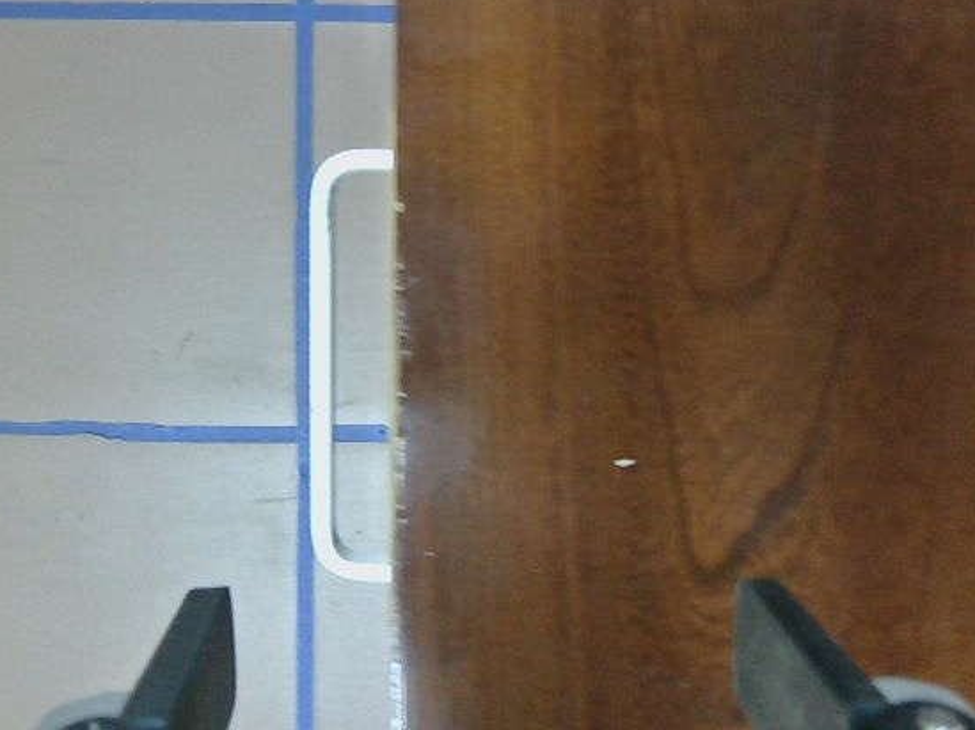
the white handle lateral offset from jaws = left 5.5 cm
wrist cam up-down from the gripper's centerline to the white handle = up 10.4 cm
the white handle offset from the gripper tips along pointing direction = 32.6 cm
